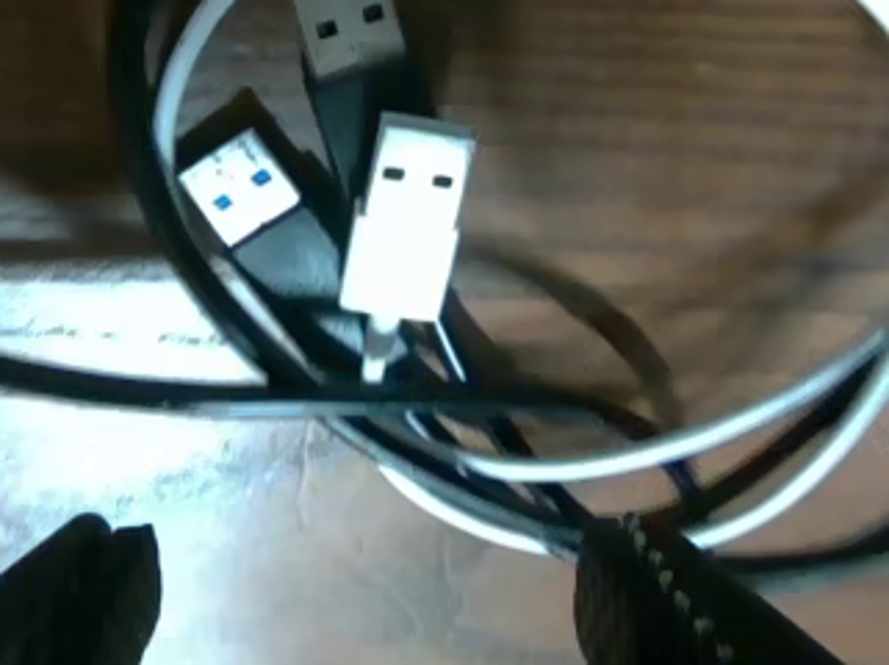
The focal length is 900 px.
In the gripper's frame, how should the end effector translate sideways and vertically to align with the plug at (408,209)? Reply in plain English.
To center the plug at (408,209) on the tool axis, the gripper moves 0.6 cm to the right and 2.7 cm up.
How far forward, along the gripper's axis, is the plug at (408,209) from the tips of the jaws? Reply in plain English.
The along-axis distance from the fingertips to the plug at (408,209) works out to 3.3 cm.
